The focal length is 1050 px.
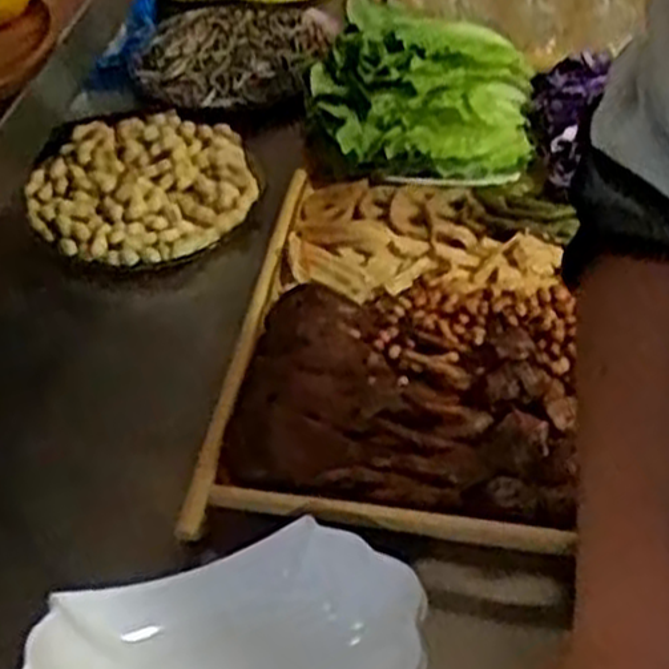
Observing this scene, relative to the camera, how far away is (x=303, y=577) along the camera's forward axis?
0.518 meters

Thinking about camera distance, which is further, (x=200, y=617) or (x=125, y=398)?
(x=125, y=398)

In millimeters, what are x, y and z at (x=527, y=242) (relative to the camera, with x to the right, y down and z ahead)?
(128, -61, 708)

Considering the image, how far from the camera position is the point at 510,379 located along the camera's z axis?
0.620 meters

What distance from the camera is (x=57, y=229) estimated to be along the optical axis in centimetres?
75.0

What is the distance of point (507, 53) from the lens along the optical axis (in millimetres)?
823

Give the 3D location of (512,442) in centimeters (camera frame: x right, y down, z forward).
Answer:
(10.1, 6.1, 60.1)

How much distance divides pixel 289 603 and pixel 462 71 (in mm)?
445

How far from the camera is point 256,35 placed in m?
0.953

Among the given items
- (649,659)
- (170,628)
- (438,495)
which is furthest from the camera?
(438,495)

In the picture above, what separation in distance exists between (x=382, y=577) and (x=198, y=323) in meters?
0.299

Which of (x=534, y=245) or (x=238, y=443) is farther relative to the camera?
(x=534, y=245)

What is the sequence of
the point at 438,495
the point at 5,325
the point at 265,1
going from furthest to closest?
the point at 265,1 > the point at 5,325 > the point at 438,495

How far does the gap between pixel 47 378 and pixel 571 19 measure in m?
0.538

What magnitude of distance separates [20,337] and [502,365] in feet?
1.061

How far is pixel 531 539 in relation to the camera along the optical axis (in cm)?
55.1

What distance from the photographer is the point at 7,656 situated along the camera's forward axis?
657 mm

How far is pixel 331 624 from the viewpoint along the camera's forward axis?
19.93 inches

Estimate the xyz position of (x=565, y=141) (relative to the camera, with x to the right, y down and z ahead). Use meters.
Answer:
(0.165, -0.138, 0.763)

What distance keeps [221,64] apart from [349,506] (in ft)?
1.592

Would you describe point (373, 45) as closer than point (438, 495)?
No

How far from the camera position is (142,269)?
737 millimetres

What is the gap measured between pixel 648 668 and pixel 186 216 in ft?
1.539
